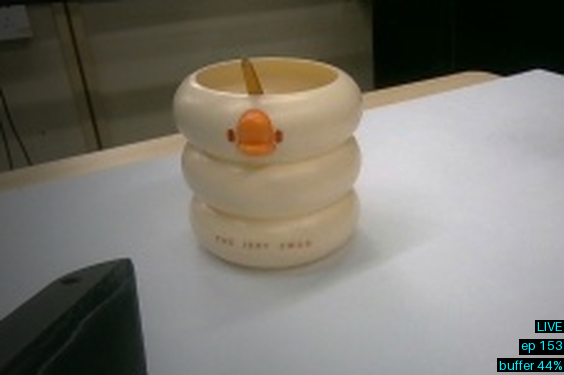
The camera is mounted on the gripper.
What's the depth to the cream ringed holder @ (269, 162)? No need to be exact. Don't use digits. twenty-seven centimetres
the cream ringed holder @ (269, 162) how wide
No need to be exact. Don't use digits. ten centimetres
